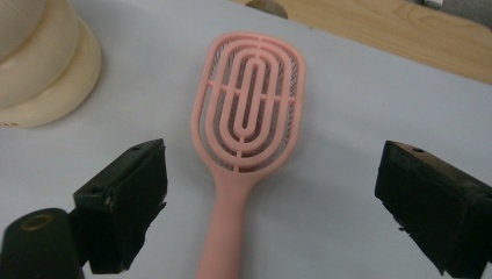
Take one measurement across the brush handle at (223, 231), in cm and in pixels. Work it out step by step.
Actual size ≈ 2.0 cm
Endpoints: (209, 229), (241, 234)
Size in the image = √((241 − 209)² + (234 − 229)²) = 32 px
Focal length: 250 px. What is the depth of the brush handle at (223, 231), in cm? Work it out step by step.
Distance = focal length × actual size ÷ size in the image = 250 × 2.0 ÷ 32 = 15.6 cm
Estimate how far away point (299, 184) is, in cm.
19.3
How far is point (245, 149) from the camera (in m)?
0.167
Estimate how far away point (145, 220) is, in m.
0.077
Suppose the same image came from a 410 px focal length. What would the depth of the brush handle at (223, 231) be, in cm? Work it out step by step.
Distance = focal length × actual size ÷ size in the image = 410 × 2.0 ÷ 32 = 25.6 cm
